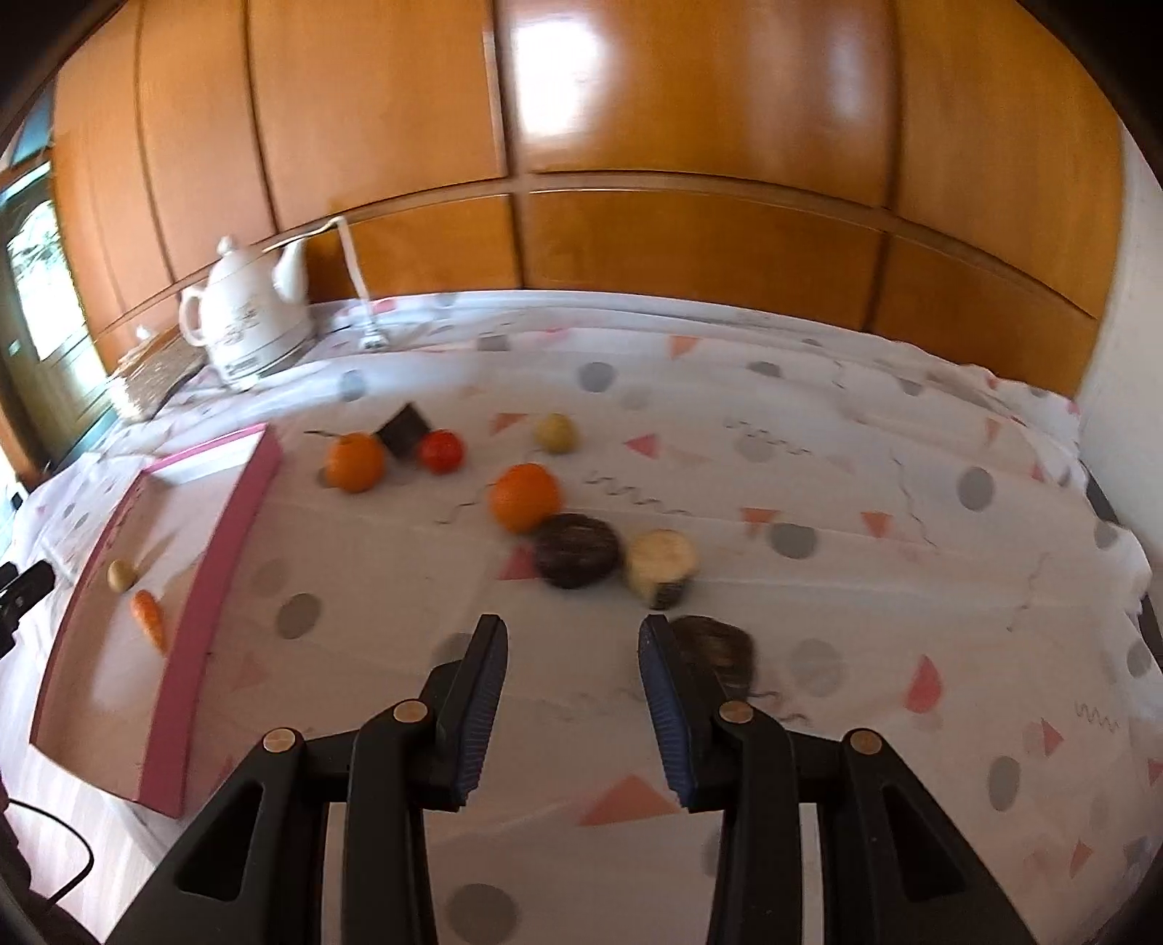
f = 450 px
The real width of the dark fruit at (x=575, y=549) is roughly 4 cm.
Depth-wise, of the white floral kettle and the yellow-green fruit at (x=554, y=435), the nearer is the yellow-green fruit.
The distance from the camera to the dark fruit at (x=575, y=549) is 21 cm.
